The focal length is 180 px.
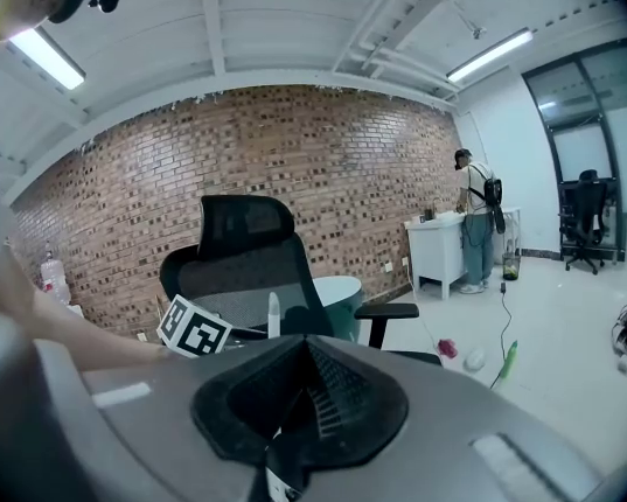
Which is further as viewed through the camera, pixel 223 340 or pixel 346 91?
pixel 346 91

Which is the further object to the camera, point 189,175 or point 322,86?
point 322,86

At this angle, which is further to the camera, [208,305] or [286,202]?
[286,202]

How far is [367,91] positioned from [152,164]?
2360mm

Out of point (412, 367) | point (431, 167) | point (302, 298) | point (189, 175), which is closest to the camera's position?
point (412, 367)

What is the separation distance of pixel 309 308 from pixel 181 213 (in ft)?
4.298

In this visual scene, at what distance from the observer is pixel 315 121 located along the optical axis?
1.463 meters

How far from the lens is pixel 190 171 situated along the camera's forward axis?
119.3 cm

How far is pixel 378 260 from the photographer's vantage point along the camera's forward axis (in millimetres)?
1774

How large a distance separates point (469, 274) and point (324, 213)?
167.7 centimetres

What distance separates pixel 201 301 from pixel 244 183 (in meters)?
1.232

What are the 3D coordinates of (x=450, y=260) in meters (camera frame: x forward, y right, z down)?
(1.497, 1.348, 0.098)

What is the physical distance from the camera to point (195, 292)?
1.147ft

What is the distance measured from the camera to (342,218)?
63.63 inches

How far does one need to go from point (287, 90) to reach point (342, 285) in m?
1.889

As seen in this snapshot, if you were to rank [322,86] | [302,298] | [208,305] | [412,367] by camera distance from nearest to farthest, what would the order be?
[412,367] < [208,305] < [302,298] < [322,86]

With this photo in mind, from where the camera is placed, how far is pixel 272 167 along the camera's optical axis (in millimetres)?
1392

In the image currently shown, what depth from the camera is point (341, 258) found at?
5.396ft

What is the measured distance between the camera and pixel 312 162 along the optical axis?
4.882 feet

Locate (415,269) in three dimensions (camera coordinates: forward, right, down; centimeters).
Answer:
(186.8, 116.8, 20.8)

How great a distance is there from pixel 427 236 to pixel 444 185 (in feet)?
3.532

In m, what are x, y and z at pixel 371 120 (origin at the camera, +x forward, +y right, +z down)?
(1.637, 0.653, -1.434)

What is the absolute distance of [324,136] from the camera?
1.498 meters
